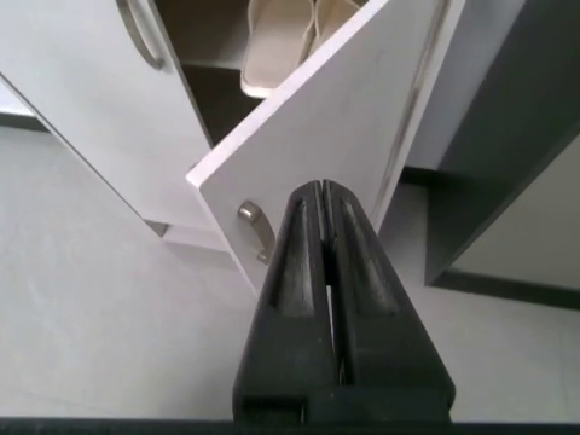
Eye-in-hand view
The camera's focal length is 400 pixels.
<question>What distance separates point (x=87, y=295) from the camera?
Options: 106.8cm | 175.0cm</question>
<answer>106.8cm</answer>
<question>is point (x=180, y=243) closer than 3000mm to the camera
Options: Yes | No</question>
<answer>Yes</answer>
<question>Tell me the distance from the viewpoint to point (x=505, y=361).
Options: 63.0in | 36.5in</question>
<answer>36.5in</answer>
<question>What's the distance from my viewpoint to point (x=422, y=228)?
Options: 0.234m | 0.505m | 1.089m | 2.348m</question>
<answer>1.089m</answer>
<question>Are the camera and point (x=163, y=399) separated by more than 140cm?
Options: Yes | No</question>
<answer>No</answer>
